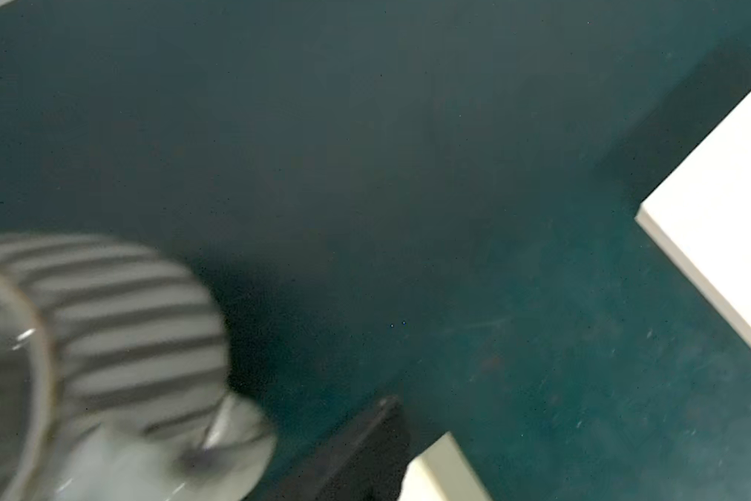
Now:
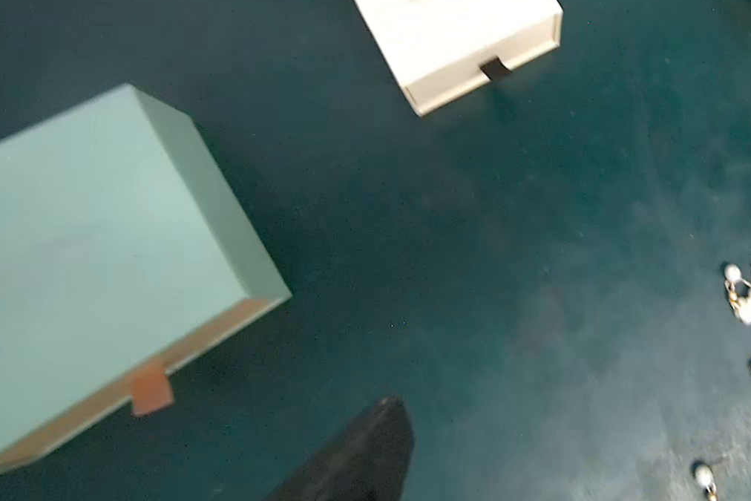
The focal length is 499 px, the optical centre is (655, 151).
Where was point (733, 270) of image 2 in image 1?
out of view
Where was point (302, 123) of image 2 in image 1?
out of view
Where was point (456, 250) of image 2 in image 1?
out of view
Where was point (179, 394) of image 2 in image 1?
out of view
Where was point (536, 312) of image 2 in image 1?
out of view
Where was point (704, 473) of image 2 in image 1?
out of view
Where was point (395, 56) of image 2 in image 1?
out of view
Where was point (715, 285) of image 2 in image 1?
out of view
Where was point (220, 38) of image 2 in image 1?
out of view
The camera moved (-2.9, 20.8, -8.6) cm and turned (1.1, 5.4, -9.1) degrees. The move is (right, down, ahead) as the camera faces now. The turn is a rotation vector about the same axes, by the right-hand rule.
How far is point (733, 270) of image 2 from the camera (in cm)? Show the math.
Same point in image 1: out of view, so can't triangulate
Estimated depth ≈ 25.5 cm
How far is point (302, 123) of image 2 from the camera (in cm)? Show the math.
Same point in image 1: out of view, so can't triangulate
Estimated depth ≈ 22.6 cm
